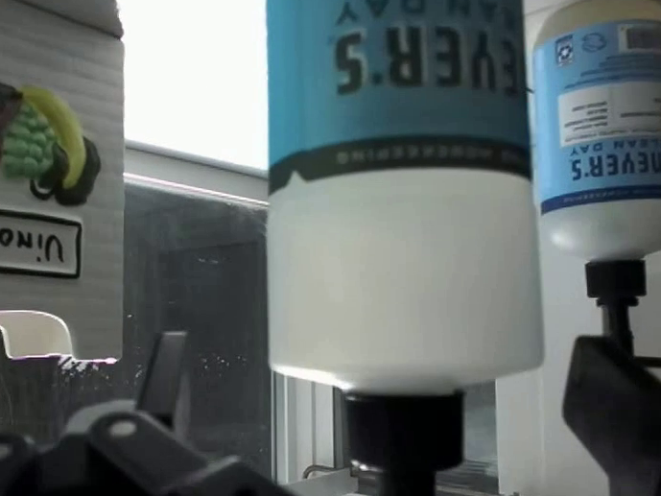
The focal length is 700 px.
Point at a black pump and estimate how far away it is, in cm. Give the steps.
Position in the image: (404, 429)
Edges: (351, 452), (462, 452)
Apparent span = 462 - 351 = 111 px
True span ≈ 2.5 cm
Distance from the camera = focal length · true span / apparent span = 700 · 2.5 / 111 = 15.8 cm
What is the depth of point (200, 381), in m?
0.73
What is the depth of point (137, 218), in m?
0.68
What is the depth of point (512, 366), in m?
0.15
